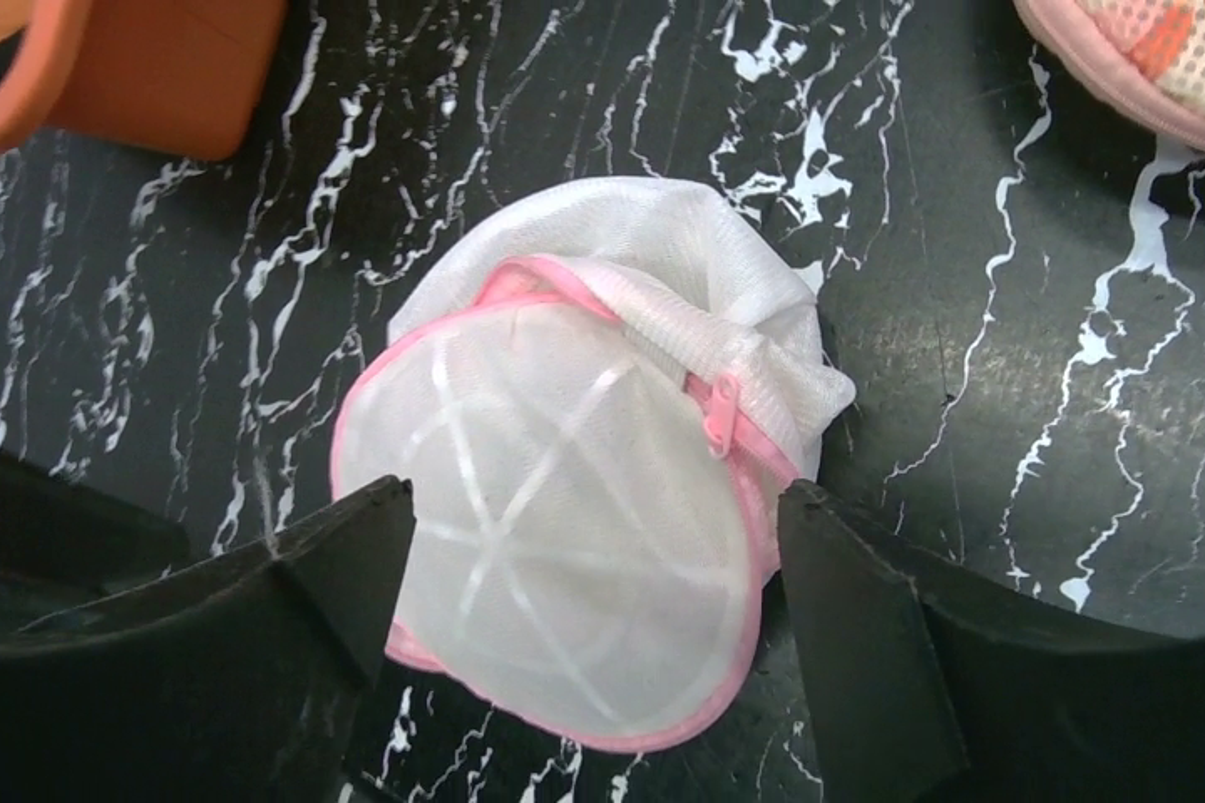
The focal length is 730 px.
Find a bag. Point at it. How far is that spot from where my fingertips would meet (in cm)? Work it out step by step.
Where the fingertips would meet: at (590, 495), depth: about 14.9 cm
Bag: at (599, 397), depth: about 20.3 cm
Ahead = object depth - fingertip depth = 20.3 - 14.9 = 5.4 cm
Right of the fingertips: about 0.0 cm
Down from the fingertips: about -2.1 cm
Total distance = sqrt(ahead^2 + right^2 + down^2) = sqrt(5.4^2 + 0.0^2 + (-2.1)^2) = 5.8 cm
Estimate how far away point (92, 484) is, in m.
0.397
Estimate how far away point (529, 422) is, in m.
0.211
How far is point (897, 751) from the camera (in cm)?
8.7
